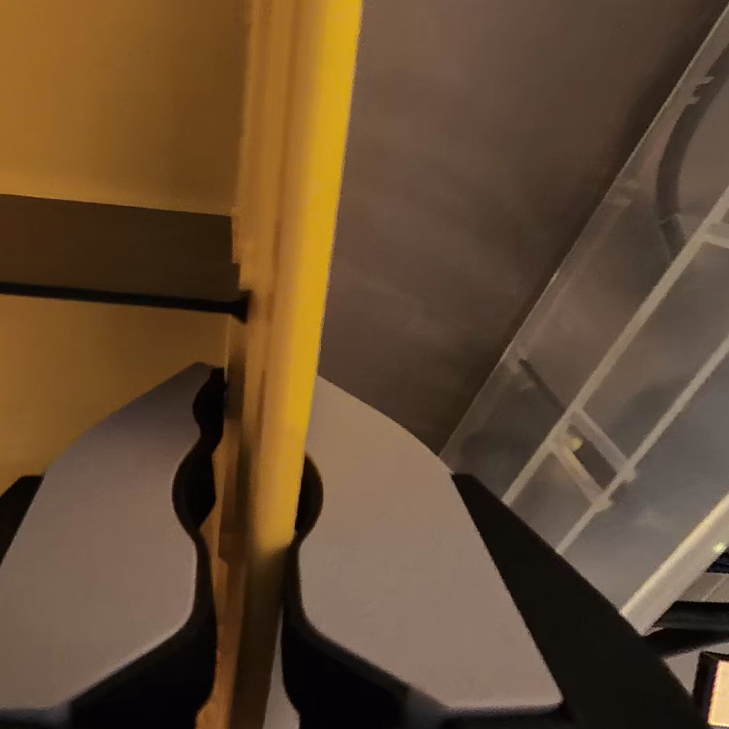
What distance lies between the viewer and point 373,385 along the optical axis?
18.8 centimetres

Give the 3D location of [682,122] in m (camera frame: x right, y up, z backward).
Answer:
(0.068, 0.053, -0.159)

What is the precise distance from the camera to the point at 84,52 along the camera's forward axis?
0.140 metres

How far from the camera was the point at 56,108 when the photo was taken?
14.3cm

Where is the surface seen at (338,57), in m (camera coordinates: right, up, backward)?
(-0.004, 0.032, -0.069)

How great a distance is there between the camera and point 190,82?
0.146 metres

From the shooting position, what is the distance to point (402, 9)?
0.500 feet

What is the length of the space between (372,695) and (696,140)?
134 millimetres

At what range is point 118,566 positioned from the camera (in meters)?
0.074

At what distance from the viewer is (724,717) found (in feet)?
0.400

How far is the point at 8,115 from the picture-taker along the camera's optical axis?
0.142 m

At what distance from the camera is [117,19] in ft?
0.456

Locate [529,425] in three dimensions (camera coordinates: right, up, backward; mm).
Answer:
(36, -16, -155)
